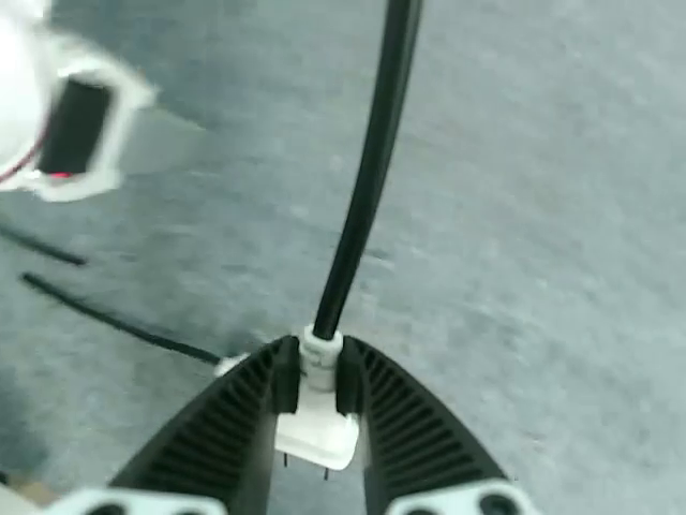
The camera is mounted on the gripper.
[request] Measure how far the spot at pixel 418,420 and the spot at pixel 560,449 are from each other. Use centimetres.
[reply] They're about 22.6 cm apart.
[request] What is the depth value of the spot at pixel 115,235? Use centimetres.
[reply] Around 28.6 cm.
[request] whats closer to the camera the spot at pixel 262,173 or the white two-prong plug at 314,424
[reply] Pretty sure it's the white two-prong plug at 314,424.
[request] Is the spot at pixel 418,420 in front of the spot at pixel 81,453, as seen from the camera?
[reply] yes
[request] What is the depth value of the spot at pixel 560,449? Use centimetres.
[reply] Estimated at 28.0 cm.
[request] Where along the depth axis is the spot at pixel 307,336, counting from the camera? Use centimetres.
[reply] Maybe 12.3 cm.
[request] Estimate depth: the spot at pixel 155,387. Use centimetres.
[reply] I'd say 28.5 cm.
